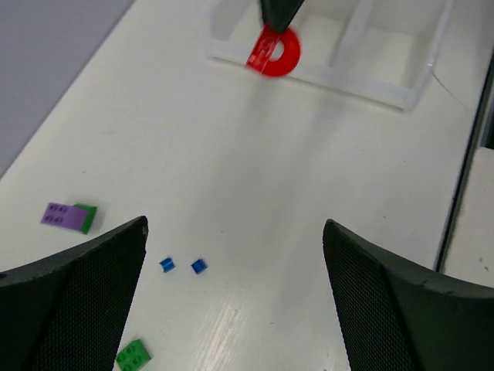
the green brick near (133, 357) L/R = left
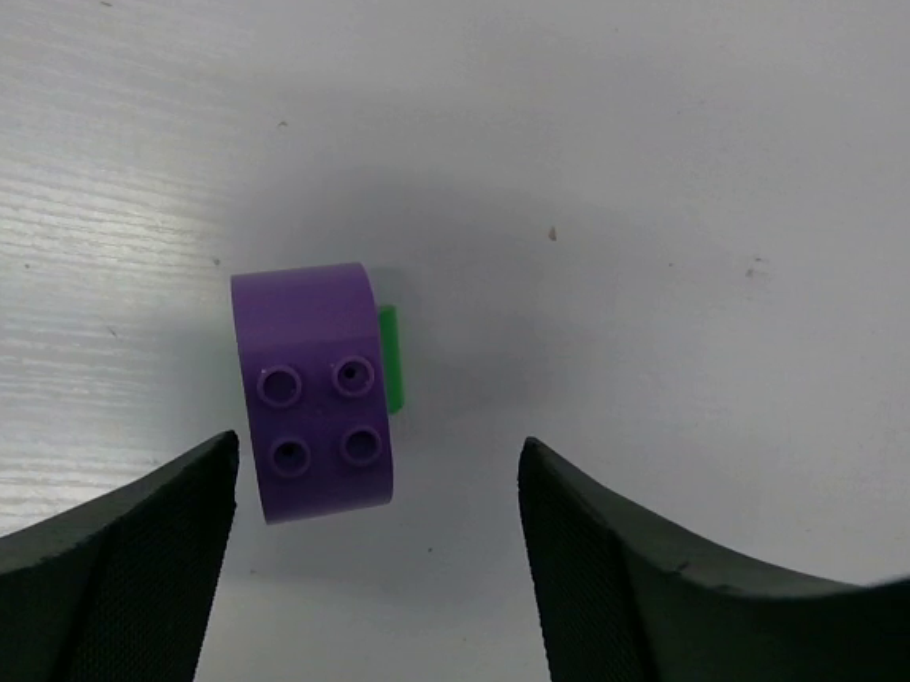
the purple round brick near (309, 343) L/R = left
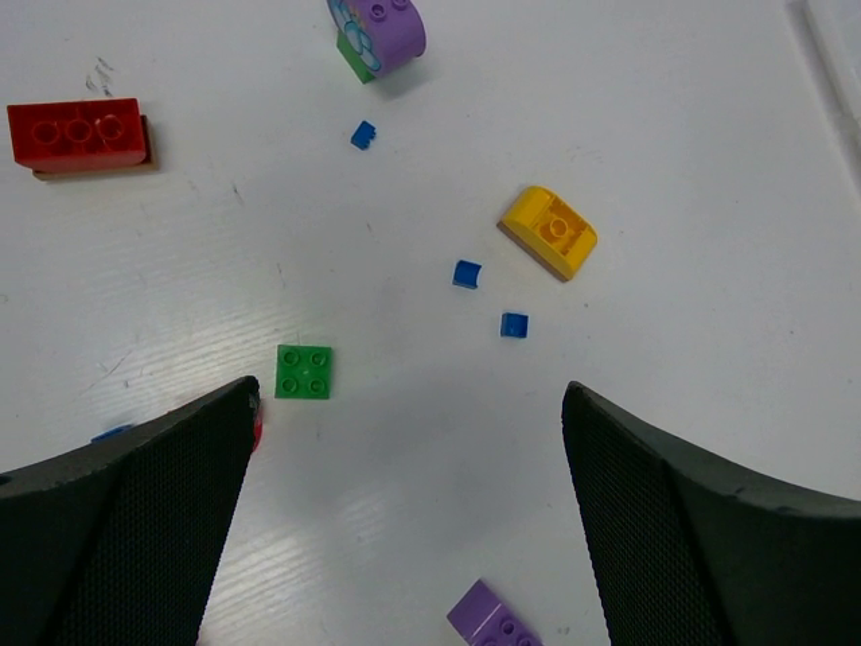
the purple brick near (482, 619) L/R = right
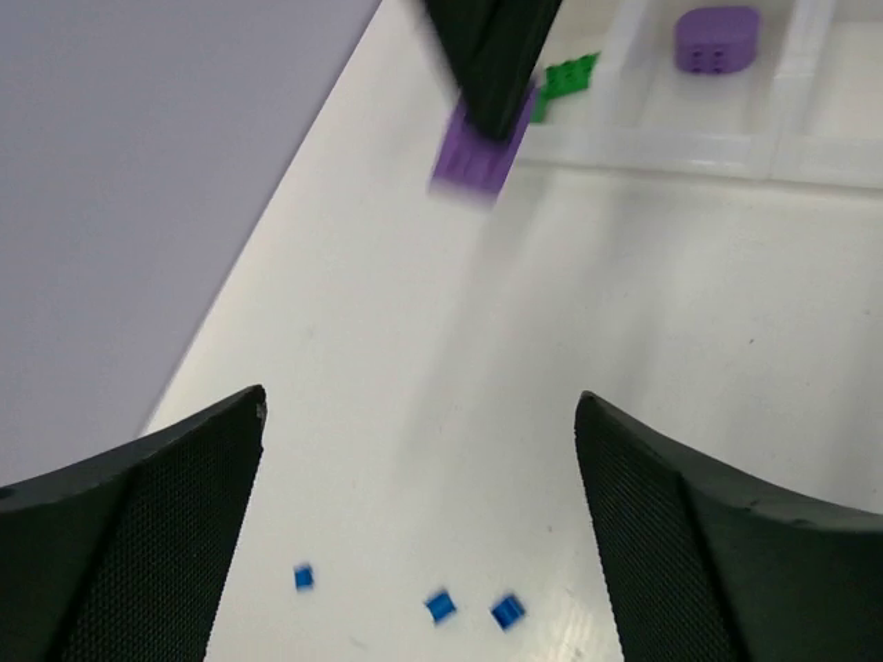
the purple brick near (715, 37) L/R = right
